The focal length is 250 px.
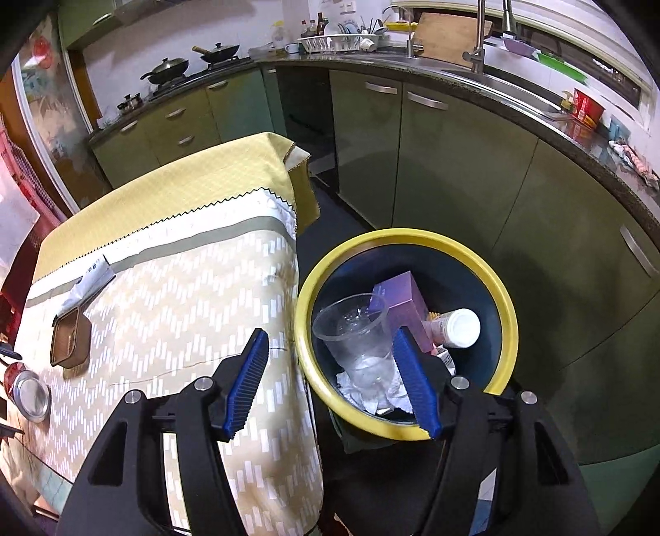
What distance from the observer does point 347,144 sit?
98.3 cm

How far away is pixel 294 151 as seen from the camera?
40.6 cm

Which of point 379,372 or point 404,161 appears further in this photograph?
point 404,161

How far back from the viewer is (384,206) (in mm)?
990

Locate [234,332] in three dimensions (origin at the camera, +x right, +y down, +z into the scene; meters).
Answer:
(-0.073, 0.048, 0.190)

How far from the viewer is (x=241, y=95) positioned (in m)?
1.36

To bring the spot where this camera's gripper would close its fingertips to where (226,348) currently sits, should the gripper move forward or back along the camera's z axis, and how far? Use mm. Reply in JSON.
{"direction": "forward", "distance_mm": 52}

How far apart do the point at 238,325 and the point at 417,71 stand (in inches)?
28.02

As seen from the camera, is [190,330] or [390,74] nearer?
[190,330]

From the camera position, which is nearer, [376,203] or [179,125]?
[376,203]

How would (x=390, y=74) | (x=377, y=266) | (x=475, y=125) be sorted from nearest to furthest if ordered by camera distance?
(x=377, y=266) → (x=475, y=125) → (x=390, y=74)

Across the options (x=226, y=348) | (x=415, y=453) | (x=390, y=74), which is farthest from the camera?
(x=415, y=453)

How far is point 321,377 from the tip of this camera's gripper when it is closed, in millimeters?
96

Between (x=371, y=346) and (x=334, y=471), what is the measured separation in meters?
0.68

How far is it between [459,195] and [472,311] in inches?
18.52

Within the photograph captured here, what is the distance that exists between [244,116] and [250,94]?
0.17 m

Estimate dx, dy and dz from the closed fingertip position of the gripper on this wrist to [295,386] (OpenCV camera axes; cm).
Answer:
(-2.6, 5.4, 5.8)

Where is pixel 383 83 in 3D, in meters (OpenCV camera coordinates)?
(0.173, -0.580, 0.608)

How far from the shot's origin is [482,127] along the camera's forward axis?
42.5 cm

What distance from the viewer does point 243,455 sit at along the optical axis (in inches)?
5.21

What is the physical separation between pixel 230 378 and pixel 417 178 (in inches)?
31.48

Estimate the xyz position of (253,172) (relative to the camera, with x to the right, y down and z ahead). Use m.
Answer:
(-0.102, -0.140, 0.328)

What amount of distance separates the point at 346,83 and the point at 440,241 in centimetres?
80.1

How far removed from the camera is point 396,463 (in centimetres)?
62.4

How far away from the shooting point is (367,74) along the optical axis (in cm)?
63.3

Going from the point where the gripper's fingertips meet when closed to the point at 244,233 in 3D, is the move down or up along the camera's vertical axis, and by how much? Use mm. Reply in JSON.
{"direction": "up", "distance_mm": 77}

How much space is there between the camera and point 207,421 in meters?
0.06
